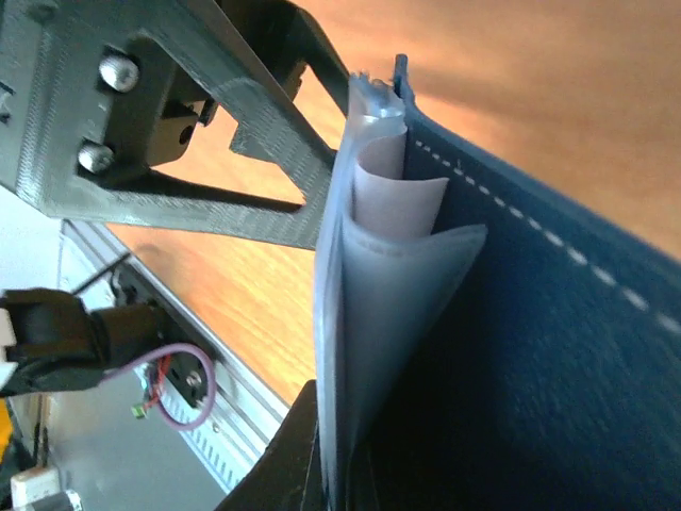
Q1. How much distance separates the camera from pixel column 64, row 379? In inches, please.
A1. Relative to the camera, pixel column 64, row 379 sits at a depth of 13.9 inches.

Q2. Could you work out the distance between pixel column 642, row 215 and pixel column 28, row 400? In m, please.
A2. Measured in 3D, the distance from pixel column 642, row 215 to pixel column 28, row 400 is 0.991 meters.

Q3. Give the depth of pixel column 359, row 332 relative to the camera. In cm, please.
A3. Along the camera's viewing axis, pixel column 359, row 332 is 6.6 centimeters out.

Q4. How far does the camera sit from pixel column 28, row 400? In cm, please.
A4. From the viewpoint of this photo, pixel column 28, row 400 is 78.9 centimeters away.

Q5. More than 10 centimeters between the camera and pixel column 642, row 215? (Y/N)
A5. Y

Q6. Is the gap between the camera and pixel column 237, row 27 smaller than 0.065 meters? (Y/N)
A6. N

